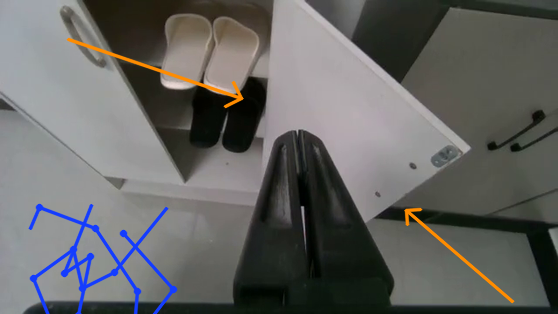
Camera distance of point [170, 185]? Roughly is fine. 1009 mm.
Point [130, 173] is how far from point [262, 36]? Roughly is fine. 633 mm.
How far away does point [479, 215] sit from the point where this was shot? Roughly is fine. 937 mm.
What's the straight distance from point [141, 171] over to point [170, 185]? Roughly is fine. 138 mm.
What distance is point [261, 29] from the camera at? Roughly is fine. 567 mm.
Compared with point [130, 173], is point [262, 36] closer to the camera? Yep.
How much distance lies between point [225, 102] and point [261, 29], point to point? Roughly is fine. 250 mm.
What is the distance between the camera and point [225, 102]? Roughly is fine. 764 mm.
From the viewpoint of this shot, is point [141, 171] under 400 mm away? Nope.
